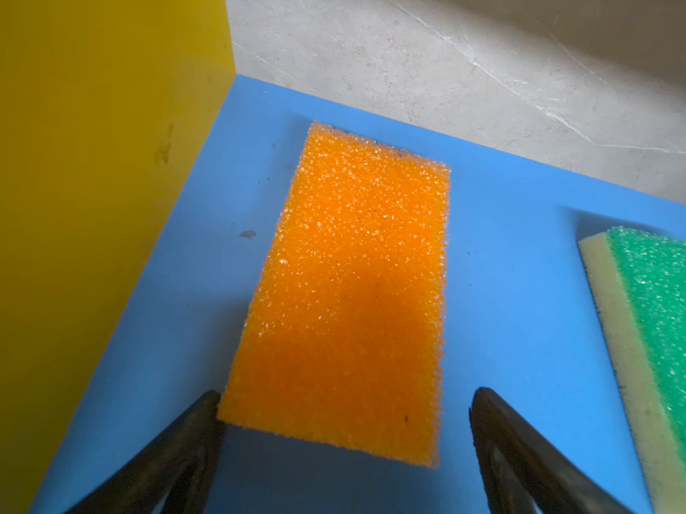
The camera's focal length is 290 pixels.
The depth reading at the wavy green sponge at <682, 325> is 13 cm.
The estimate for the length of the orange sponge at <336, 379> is 11 cm.
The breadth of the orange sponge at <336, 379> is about 7 cm.
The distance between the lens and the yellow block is 7 cm.
